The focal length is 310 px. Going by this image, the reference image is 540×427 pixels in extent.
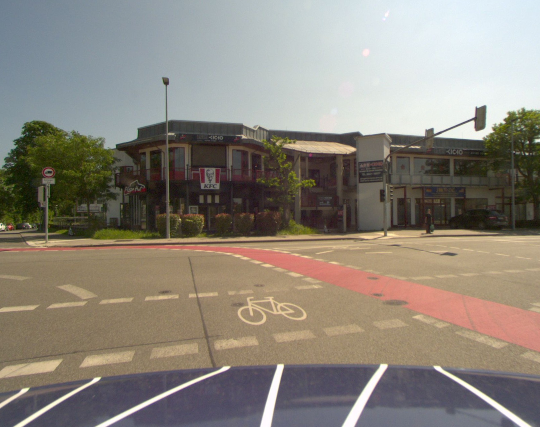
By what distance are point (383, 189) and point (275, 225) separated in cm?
1000

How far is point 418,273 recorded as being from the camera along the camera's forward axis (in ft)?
24.9

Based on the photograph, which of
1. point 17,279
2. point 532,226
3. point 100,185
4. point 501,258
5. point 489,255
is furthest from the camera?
point 532,226

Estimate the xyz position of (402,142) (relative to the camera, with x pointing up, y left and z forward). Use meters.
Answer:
(6.72, -12.74, 28.66)

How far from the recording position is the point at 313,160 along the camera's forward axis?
33.1m

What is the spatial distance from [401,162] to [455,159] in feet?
18.1

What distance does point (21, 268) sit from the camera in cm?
916

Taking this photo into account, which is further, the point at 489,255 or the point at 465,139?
the point at 465,139

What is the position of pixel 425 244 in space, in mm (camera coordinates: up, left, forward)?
(-1457, -7246, 13958)

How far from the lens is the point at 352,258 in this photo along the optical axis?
997 cm

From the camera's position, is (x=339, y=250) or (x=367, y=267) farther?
(x=339, y=250)

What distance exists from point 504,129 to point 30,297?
33.9m

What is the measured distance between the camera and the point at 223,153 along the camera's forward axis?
24748 millimetres

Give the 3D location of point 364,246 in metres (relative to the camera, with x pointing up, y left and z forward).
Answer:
(-1.49, -4.31, 13.58)

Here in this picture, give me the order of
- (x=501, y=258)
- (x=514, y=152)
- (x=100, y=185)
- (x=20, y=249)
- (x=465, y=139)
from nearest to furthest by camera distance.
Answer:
(x=501, y=258) < (x=20, y=249) < (x=100, y=185) < (x=514, y=152) < (x=465, y=139)

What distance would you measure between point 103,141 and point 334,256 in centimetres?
1953

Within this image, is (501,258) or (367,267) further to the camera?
(501,258)

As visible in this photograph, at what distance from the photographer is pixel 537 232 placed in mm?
21907

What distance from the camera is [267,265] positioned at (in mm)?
9181

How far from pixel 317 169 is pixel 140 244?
2211cm

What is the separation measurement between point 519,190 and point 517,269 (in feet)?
84.3

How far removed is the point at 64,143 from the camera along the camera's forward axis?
2152cm

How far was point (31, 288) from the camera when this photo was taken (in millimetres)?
6756
